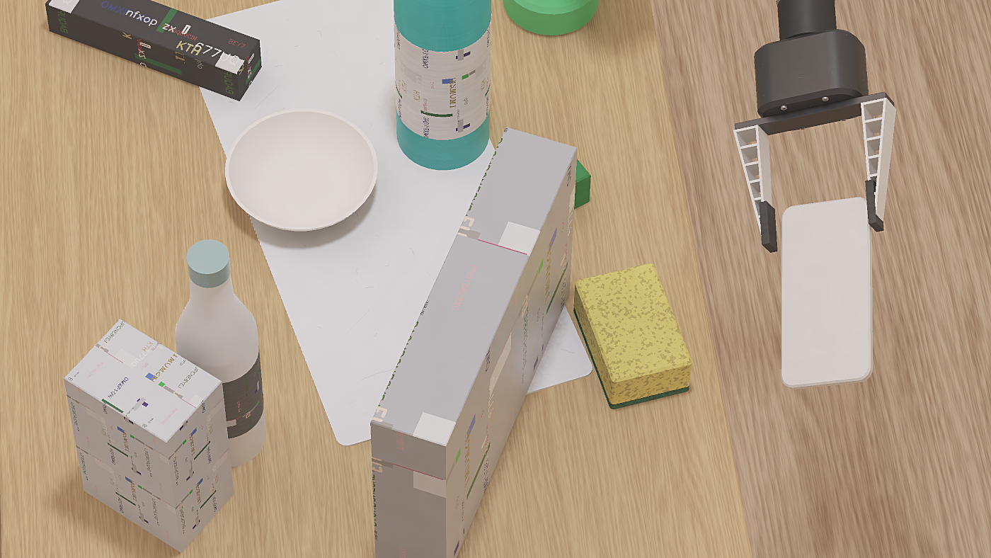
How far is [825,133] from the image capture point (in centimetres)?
350.4

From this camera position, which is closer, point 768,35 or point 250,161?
point 250,161

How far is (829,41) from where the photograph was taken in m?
2.430

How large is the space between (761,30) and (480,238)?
4.525ft

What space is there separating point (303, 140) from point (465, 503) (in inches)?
15.44

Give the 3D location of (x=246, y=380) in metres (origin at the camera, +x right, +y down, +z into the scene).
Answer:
(-0.182, 0.074, 2.299)

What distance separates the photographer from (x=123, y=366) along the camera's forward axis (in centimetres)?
224.7

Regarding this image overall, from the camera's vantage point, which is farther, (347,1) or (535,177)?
(347,1)

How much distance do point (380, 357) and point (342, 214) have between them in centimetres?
13.2

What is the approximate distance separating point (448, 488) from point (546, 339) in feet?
0.799

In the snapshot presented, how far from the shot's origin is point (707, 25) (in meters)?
3.594

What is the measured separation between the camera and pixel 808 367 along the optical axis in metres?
2.371

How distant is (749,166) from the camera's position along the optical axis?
2.445m

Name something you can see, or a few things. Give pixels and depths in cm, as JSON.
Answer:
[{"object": "bottle", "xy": [224, 345], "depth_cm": 225.9}]

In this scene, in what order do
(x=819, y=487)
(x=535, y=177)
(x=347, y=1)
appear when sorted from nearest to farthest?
(x=535, y=177) < (x=347, y=1) < (x=819, y=487)

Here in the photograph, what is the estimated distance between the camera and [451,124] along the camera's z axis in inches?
98.27

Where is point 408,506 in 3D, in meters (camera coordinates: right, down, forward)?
(-0.063, 0.163, 2.253)

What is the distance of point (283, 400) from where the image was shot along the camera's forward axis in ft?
7.926
